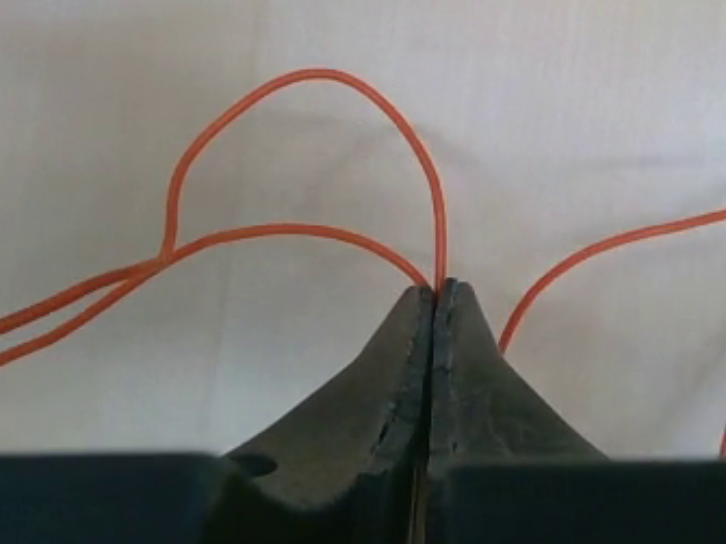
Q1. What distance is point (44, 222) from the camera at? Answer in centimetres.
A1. approx. 21.0 centimetres

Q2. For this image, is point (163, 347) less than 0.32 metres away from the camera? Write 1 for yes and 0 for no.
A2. 1

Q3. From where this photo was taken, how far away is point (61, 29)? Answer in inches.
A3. approx. 8.1 inches

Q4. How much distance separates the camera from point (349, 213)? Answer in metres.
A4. approx. 0.196 metres

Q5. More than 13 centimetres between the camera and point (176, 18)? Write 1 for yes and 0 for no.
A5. 1

